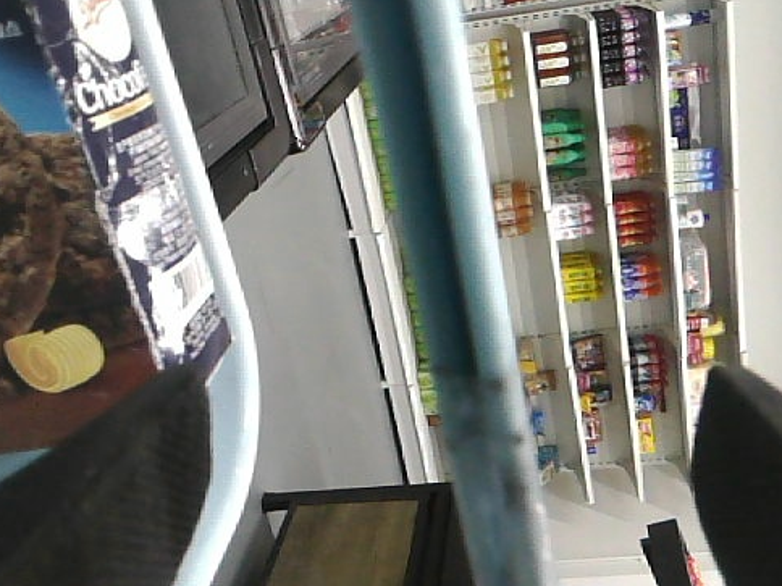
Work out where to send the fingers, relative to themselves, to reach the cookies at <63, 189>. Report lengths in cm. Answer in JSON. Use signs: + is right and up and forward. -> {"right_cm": -9.3, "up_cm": 0.8, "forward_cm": 8.1}
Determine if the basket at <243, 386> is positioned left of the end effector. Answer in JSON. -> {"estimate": true}
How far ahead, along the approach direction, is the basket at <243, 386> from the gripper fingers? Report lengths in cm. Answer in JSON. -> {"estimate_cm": 13.6}
